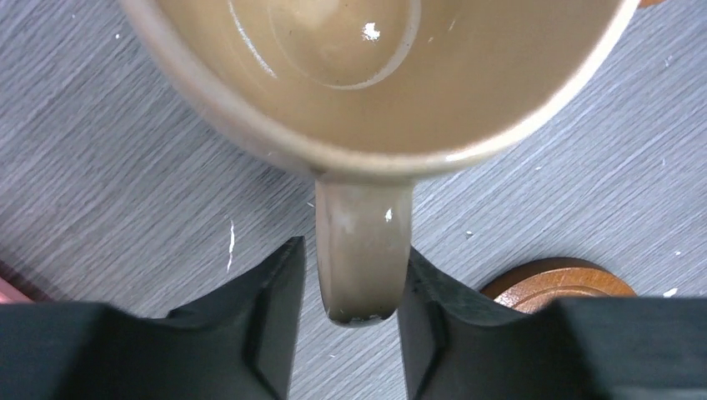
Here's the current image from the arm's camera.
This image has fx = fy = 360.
**Could you estimate how far the spot at pixel (665,290) is from the camera? (Unit: mm) Roughly is fine.**
~202 millimeters

**From the camera's viewpoint, is the spot at pixel (448,224) closer in than the spot at pixel (538,21)? True or false?**
false

**From where this photo was taken, how far away is the spot at pixel (594,185)? (Unit: mm) Roughly is fine.**
~177 millimeters

**Judging from the image, how far is the spot at pixel (460,233) from the spot at pixel (448,224)? (Unit: mm) Roughly is fine.**
~9 millimeters

**In this image, is the spot at pixel (569,56) over 90 millimeters away from the camera? True or false?**
false

